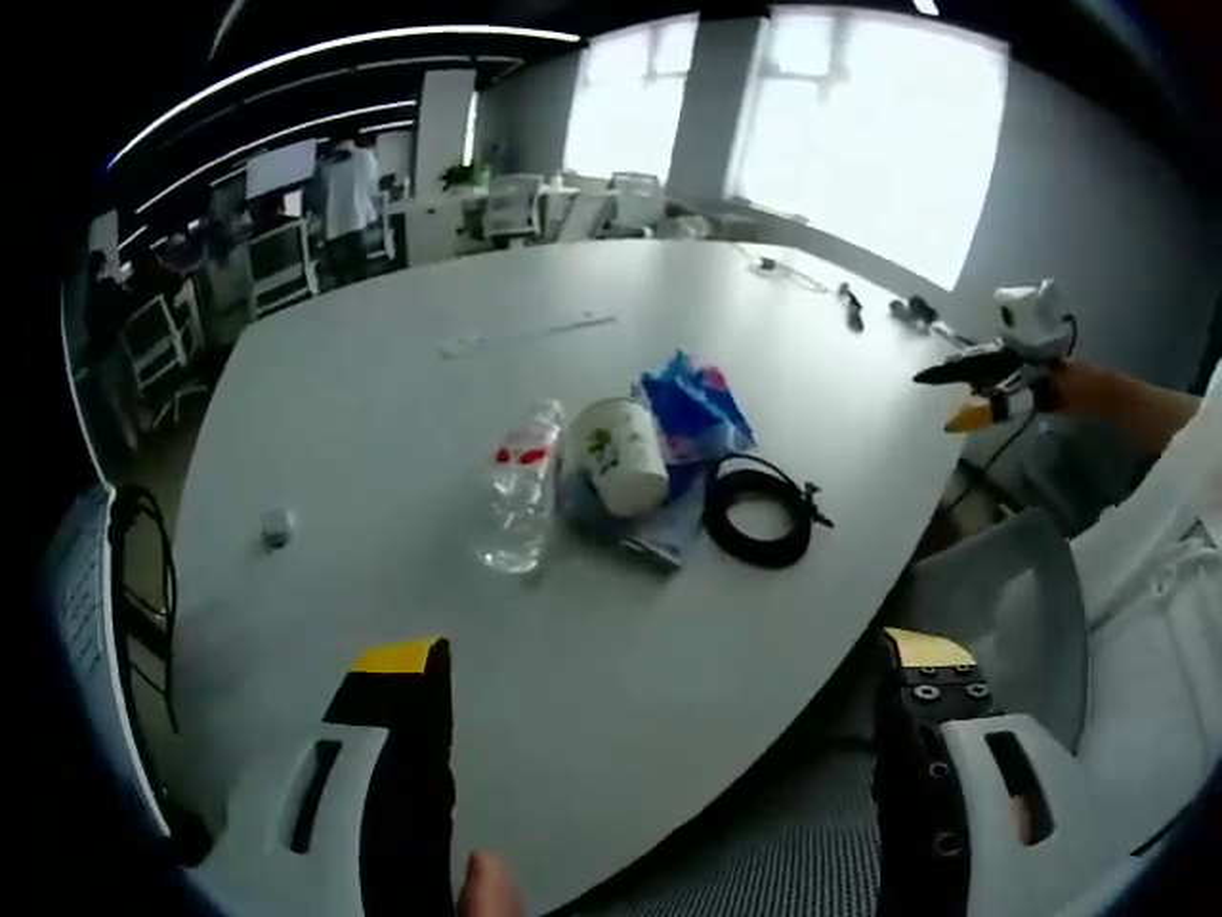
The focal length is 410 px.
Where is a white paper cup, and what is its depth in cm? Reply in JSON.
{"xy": [613, 434], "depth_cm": 31.4}
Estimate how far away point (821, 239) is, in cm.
209.0
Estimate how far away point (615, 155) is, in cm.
302.8
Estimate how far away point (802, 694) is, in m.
0.242
